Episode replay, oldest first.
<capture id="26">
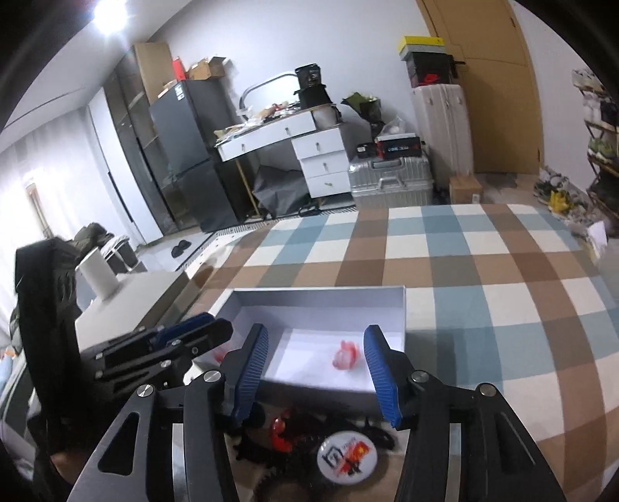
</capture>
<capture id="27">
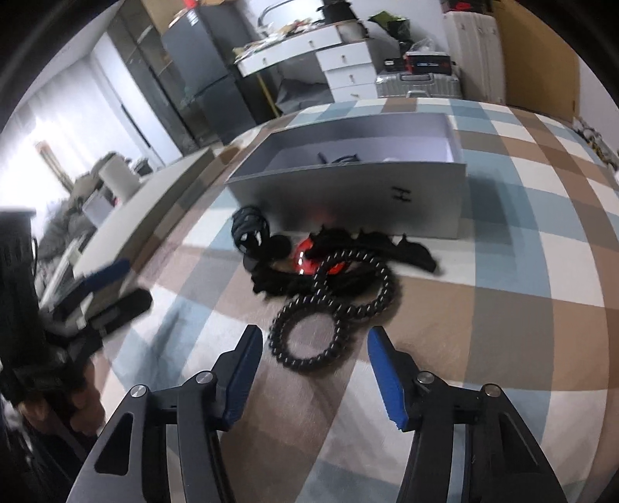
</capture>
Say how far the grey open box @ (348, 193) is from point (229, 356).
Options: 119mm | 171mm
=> 119mm
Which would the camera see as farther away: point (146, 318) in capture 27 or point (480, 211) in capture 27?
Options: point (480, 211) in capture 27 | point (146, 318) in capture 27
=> point (146, 318) in capture 27
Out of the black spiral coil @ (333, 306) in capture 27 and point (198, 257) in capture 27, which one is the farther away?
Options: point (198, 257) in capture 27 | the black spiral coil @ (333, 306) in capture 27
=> point (198, 257) in capture 27
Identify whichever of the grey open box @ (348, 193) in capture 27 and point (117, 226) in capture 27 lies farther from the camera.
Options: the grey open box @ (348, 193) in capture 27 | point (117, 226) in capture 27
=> point (117, 226) in capture 27
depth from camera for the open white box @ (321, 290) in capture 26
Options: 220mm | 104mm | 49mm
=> 220mm
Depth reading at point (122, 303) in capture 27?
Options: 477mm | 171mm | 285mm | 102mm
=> 102mm
